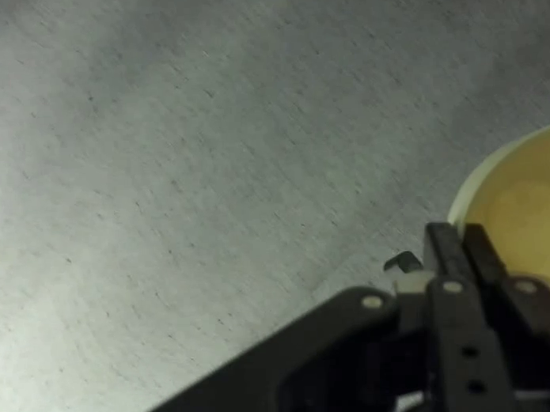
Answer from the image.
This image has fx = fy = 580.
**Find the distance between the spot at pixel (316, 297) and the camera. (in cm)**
109.0 cm

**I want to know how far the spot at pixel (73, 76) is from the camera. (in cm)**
118.8 cm

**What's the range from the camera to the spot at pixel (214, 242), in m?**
1.135 m

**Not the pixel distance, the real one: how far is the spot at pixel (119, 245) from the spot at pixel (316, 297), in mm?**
403 mm

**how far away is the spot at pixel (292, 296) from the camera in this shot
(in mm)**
1102 mm

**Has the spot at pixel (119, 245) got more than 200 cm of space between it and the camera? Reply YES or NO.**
NO

